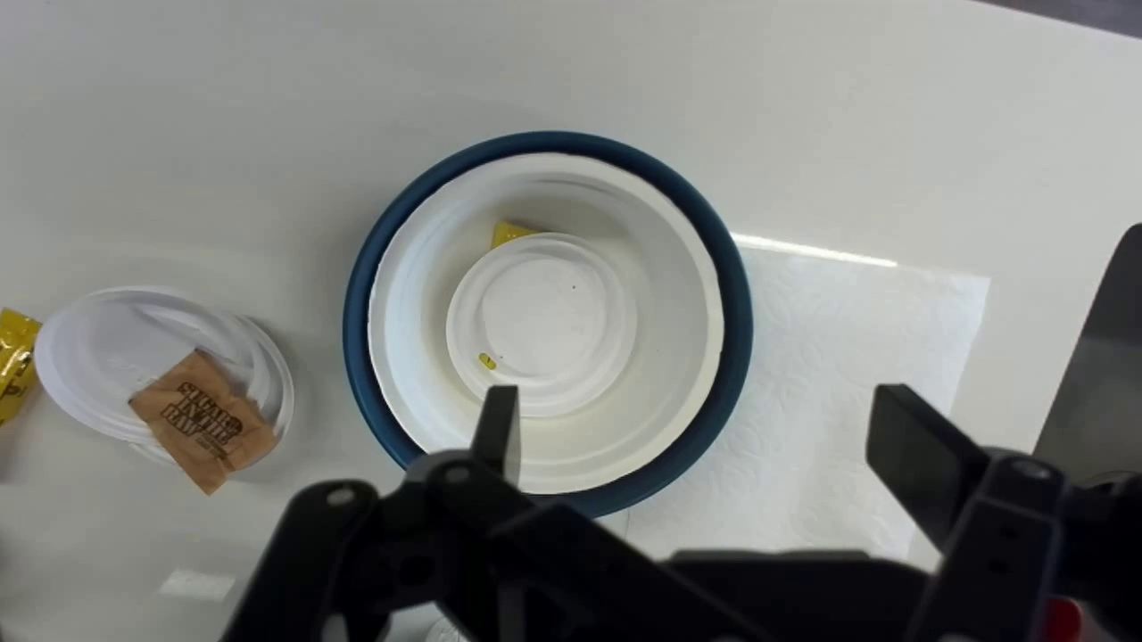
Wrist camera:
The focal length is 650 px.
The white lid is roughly 9.4 centimeters across.
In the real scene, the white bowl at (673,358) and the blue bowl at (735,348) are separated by 3.2 centimeters, point to point.
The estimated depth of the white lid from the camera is 33.8 centimeters.
